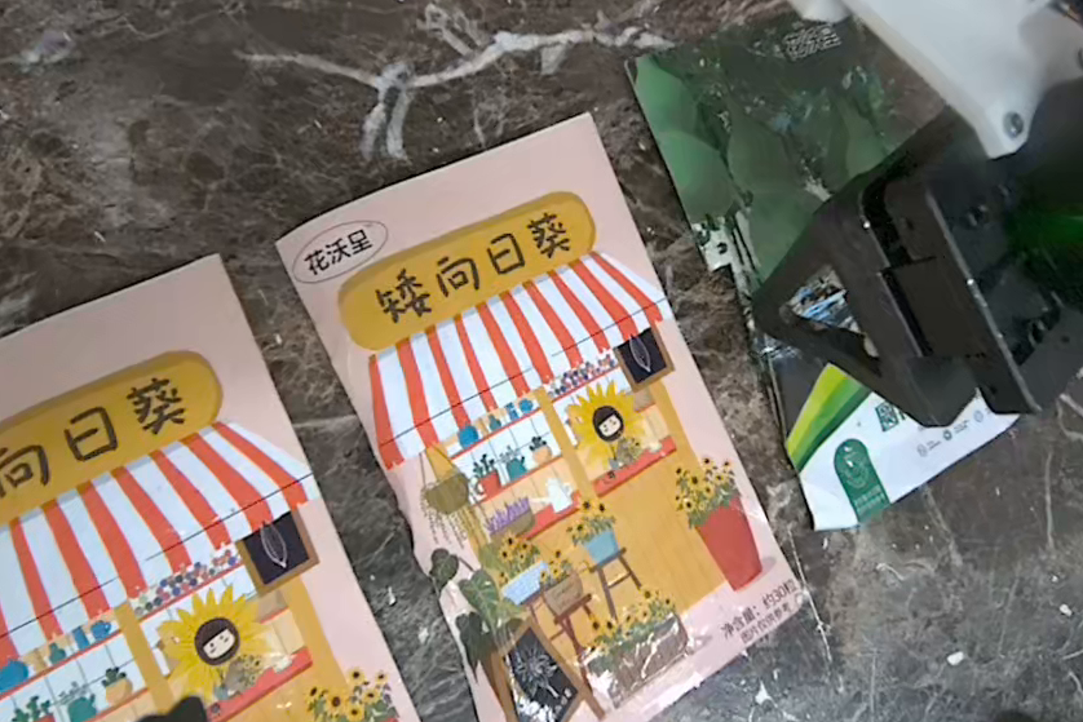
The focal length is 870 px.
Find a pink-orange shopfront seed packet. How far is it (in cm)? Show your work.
Pixel: (596, 550)
Edges: (436, 170), (661, 710)
Apparent size = sqrt((661 - 436)^2 + (710 - 170)^2) = 585 px
Actual size ≈ 17.2 cm
Distance from the camera = focal length * actual size / apparent size = 870 * 17.2 / 585 = 25.6 cm
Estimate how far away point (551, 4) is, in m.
0.313
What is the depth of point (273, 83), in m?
0.272
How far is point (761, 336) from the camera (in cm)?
30.9
